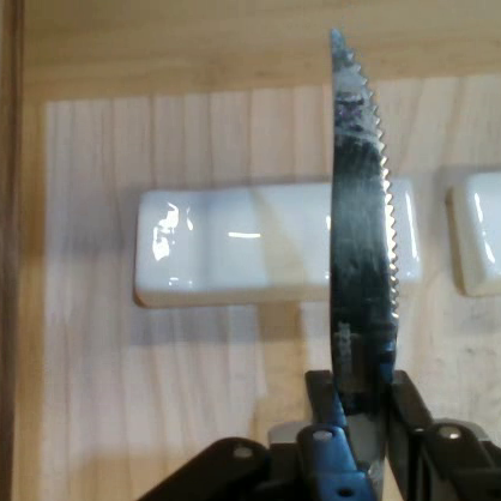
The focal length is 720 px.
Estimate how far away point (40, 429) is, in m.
0.278
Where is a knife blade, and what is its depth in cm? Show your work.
Pixel: (363, 260)
Opposite edges: (331, 261), (396, 261)
Size in pixels = 396 − 331 = 65 px
Real size ≈ 1.5 cm
Depth = focal length × real size ÷ size in pixels = 720 × 1.5 ÷ 65 = 16.6 cm
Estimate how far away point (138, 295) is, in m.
0.271
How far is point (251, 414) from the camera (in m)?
0.273
